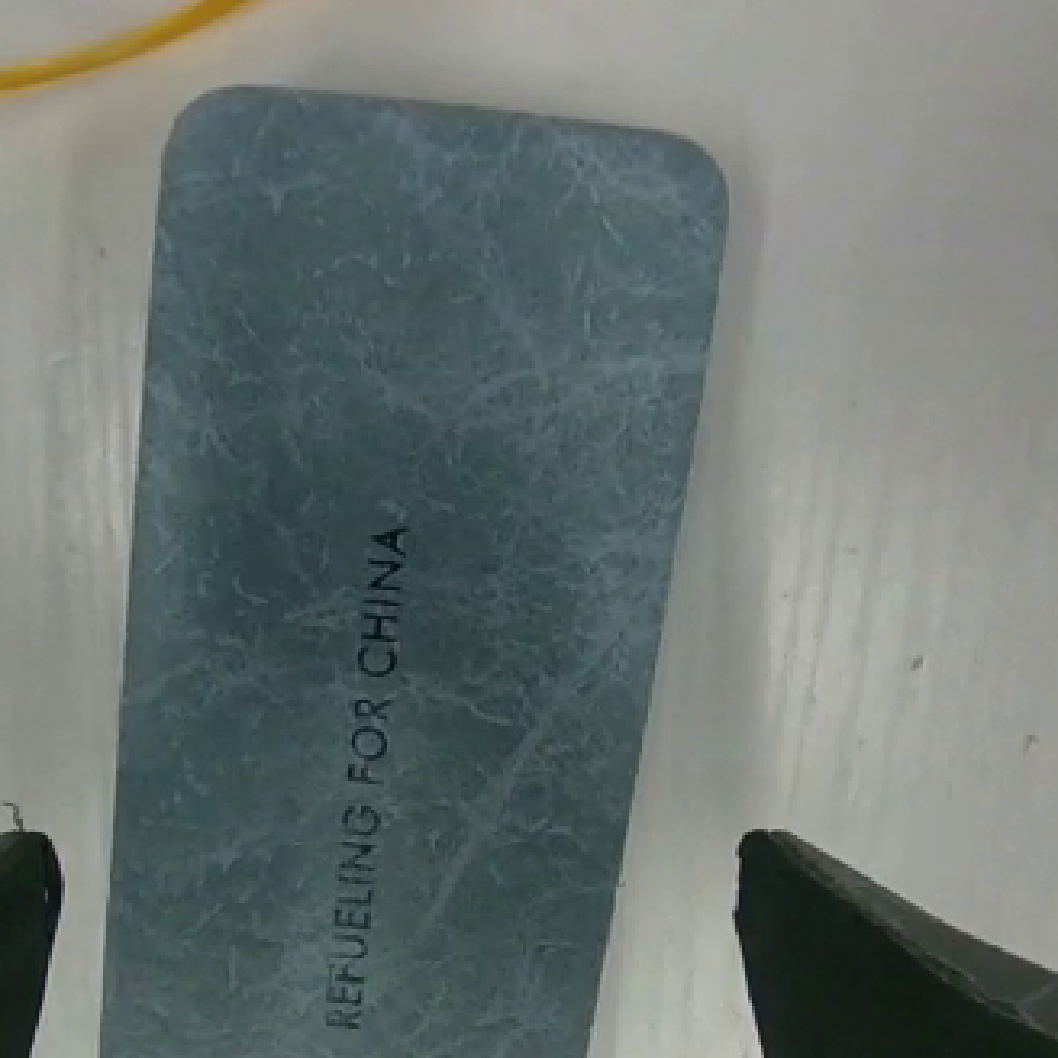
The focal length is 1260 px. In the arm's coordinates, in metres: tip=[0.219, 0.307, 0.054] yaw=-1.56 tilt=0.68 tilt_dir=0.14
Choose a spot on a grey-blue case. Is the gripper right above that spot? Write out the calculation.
Grey-blue case: at (408, 582)
Spot straight below the gripper: (403, 829)
Gap right in the picture ≈ 0.000 m
Gap up in the picture ≈ 0.032 m
Picture right, in the arm's axes = (cos(yaw), sin(yaw)) = (cos(-1.56), sin(-1.56)) = (0.011, -1.000)
Picture up, in the arm's axes = (-sin(yaw), cos(yaw)) = (1.000, 0.011)
Move = gap right · picture right + gap up · picture up = 0.000 · (0.011, -1.000) + 0.032 · (1.000, 0.011) = (0.032, 0.000) m
New position = tip + move = (0.219, 0.307) + (0.032, 0.000) = (0.251, 0.307) m
Length of the move = √(0.032² + 0.000²) = 0.032 m
Lined up (within 0.02 m)? 0.032 ≥ 0.02, so no
